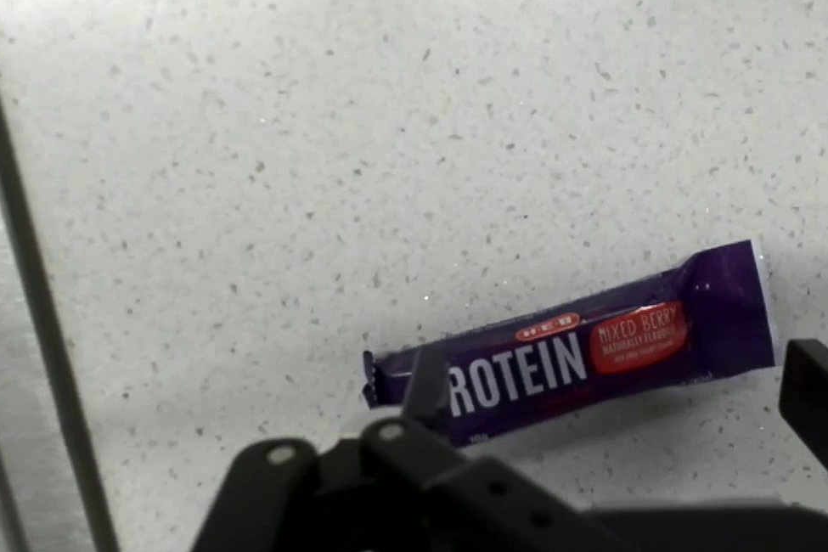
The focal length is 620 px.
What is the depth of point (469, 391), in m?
0.207
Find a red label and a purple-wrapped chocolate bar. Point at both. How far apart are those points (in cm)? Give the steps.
Red label: at (639, 338), depth ≈ 20.8 cm
Purple-wrapped chocolate bar: at (673, 329), depth ≈ 21.0 cm
Difference in the image plane ≈ 1.2 cm
Depth difference = 21.0 - 20.8 = 0.2 cm
Distance = √(difference in the image plane² + depth difference²) = √(1.2² + 0.2²) = 1.2 cm
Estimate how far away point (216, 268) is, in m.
0.208
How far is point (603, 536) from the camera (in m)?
0.079
